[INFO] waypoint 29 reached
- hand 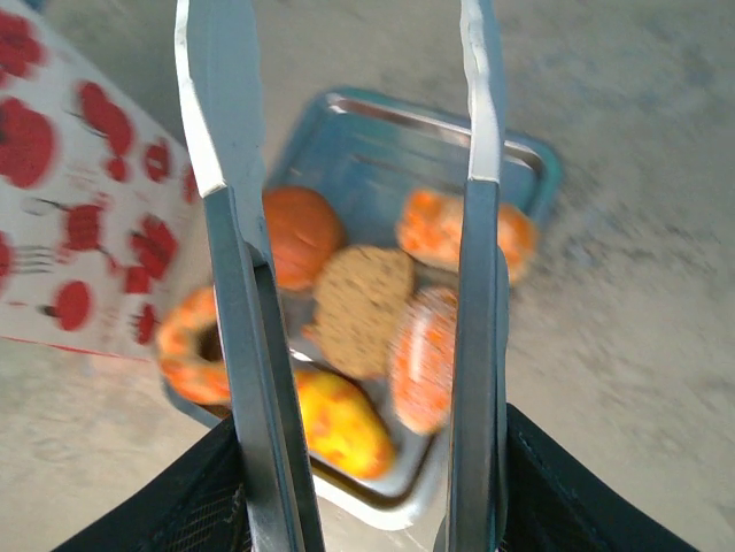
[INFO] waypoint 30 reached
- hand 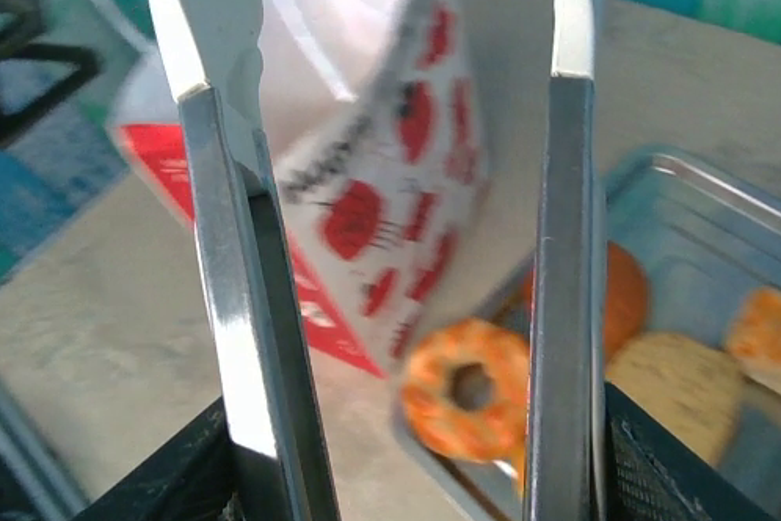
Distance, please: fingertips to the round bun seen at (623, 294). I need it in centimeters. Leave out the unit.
38.6

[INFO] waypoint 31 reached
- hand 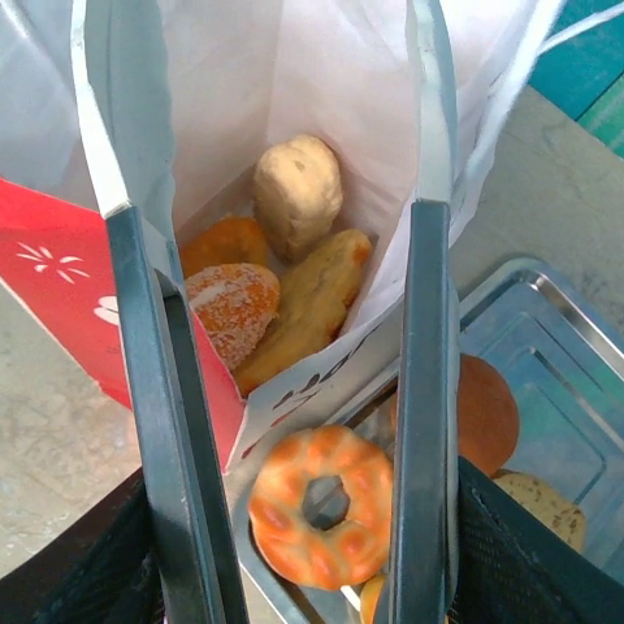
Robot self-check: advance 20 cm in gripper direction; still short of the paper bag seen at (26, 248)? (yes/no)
No.

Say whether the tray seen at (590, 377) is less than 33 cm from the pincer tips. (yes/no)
No.

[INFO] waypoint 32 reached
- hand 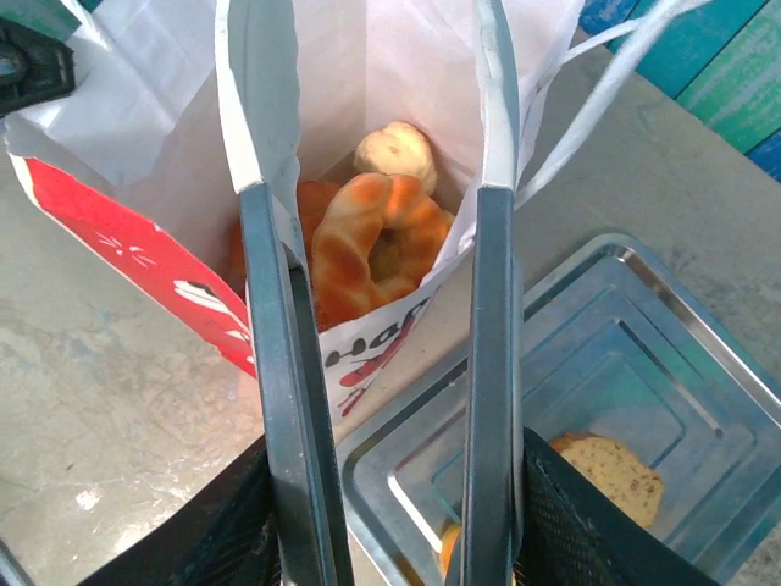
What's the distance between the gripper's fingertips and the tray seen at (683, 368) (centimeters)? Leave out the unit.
40.8

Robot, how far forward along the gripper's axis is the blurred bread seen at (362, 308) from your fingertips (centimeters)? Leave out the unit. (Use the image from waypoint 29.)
24.9

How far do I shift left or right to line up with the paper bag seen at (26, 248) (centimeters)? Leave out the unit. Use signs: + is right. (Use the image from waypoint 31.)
-8.1

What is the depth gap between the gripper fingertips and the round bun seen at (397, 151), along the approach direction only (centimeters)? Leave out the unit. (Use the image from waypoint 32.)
27.2

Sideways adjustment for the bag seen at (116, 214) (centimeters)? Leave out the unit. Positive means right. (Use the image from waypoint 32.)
-8.6

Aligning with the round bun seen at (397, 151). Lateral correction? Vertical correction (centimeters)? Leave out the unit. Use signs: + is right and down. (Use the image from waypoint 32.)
(-0.1, -0.3)

